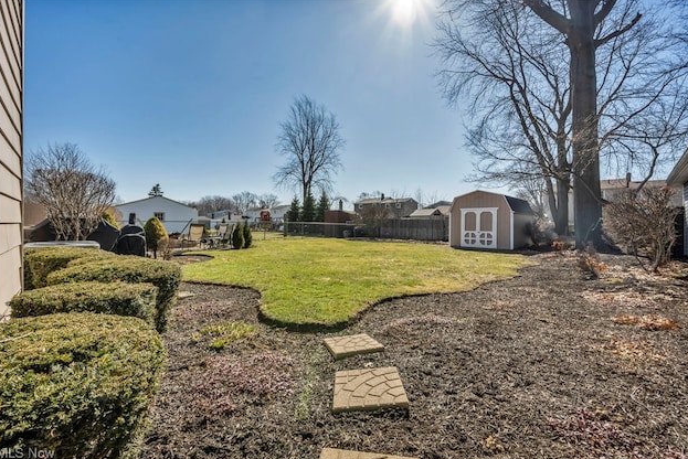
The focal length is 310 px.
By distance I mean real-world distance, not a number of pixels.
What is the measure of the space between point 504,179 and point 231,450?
13.5 metres

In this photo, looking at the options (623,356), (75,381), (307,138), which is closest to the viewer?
(75,381)

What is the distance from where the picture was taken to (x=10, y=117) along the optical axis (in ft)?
8.45

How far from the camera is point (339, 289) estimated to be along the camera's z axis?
17.8 feet

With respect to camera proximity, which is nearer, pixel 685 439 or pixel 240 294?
pixel 685 439

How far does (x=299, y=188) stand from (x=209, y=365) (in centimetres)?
2858

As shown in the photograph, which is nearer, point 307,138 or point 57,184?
point 57,184

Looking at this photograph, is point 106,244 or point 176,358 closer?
point 176,358

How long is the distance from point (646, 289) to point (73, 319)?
7728 millimetres

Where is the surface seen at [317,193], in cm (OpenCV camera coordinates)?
(-258, -352, 3011)

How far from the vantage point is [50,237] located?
9.44 meters

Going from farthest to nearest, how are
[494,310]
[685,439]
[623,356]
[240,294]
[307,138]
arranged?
[307,138] → [240,294] → [494,310] → [623,356] → [685,439]

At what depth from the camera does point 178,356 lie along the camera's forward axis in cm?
295

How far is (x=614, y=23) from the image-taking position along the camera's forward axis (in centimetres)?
1154

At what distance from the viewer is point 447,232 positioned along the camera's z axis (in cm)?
1878

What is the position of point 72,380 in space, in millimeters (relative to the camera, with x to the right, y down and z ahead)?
(-903, 502, 1024)

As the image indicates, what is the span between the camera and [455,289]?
5.67 metres

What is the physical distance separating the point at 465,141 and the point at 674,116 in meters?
6.24

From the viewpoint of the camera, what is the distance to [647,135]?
33.6 ft

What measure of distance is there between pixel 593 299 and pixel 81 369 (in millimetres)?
6242

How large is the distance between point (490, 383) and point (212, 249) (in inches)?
489

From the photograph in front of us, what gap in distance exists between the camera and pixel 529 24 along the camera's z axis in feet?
42.4

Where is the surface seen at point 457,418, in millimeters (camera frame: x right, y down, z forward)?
(747, 1242, 1990)
